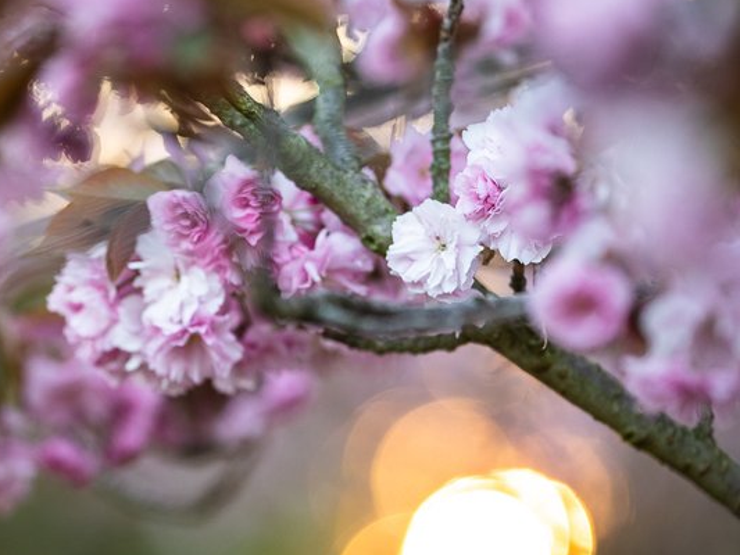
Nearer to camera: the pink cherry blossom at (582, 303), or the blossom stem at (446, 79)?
The pink cherry blossom
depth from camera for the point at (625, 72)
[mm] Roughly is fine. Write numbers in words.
Six hundred eighty-four millimetres
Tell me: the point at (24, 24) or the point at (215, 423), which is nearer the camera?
The point at (24, 24)
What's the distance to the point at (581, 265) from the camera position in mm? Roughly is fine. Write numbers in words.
Seven hundred nine millimetres
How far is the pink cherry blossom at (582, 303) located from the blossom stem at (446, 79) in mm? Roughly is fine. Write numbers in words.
One hundred seventy-two millimetres
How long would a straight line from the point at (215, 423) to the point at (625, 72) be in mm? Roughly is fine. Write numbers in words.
Five hundred four millimetres
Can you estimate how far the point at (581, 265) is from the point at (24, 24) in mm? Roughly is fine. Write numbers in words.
Two hundred thirty-one millimetres
